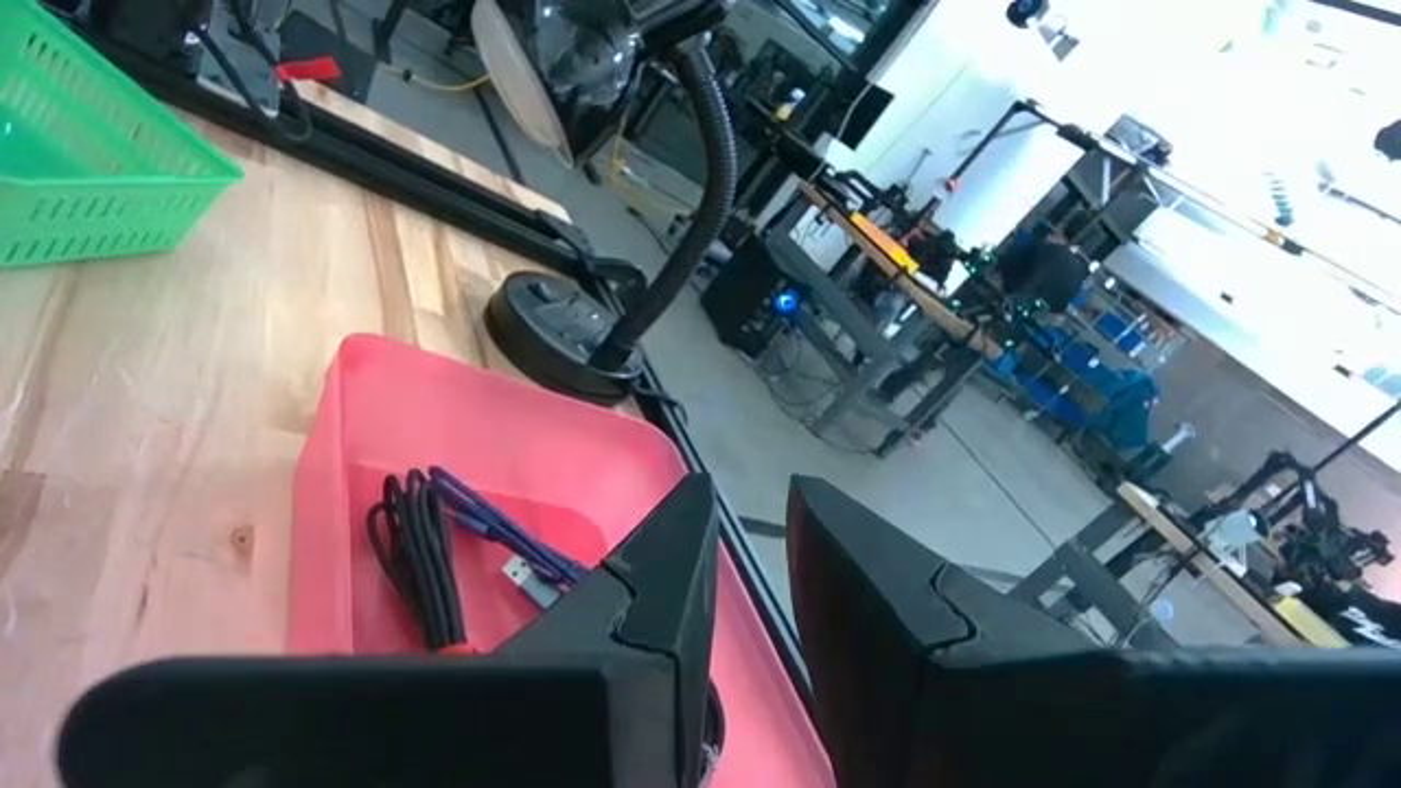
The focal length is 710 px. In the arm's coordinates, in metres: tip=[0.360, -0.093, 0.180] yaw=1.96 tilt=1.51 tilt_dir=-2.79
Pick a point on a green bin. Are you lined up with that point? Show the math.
Green bin: pixel (90, 156)
Where the gripper would land, going straight down: below the image
Gap right in the image ~ -0.288 m
Gap up in the image ~ 0.299 m
Image right, in the arm's axes = (cos(yaw), sin(yaw)) = (cos(1.96), sin(1.96)) = (-0.379, 0.925)
Image up, in the arm's axes = (-sin(yaw), cos(yaw)) = (-0.925, -0.379)
Move = gap right * image right + gap up * image up = -0.288 * (-0.379, 0.925) + 0.299 * (-0.925, -0.379) = (-0.167, -0.380) m
Target = tip + move = (0.360, -0.093) + (-0.167, -0.380) = (0.193, -0.473) m
Length of the move = sqrt((-0.167)**2 + (-0.380)**2) = 0.415 m
Lined up (within 0.02 m)? 0.415 >= 0.02, so no
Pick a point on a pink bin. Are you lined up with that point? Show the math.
Pink bin: pixel (576, 467)
Where the gripper would land, going straight down: below the image
Gap right in the image ~ 0.014 m
Gap up in the image ~ 0.257 m
Image right, in the arm's axes = (cos(yaw), sin(yaw)) = (cos(1.96), sin(1.96)) = (-0.379, 0.925)
Image up, in the arm's axes = (-sin(yaw), cos(yaw)) = (-0.925, -0.379)
Move = gap right * image right + gap up * image up = 0.014 * (-0.379, 0.925) + 0.257 * (-0.925, -0.379) = (-0.243, -0.084) m
Target = tip + move = (0.360, -0.093) + (-0.243, -0.084) = (0.117, -0.177) m
Length of the move = sqrt((-0.243)**2 + (-0.084)**2) = 0.257 m
Lined up (within 0.02 m)? 0.257 >= 0.02, so no
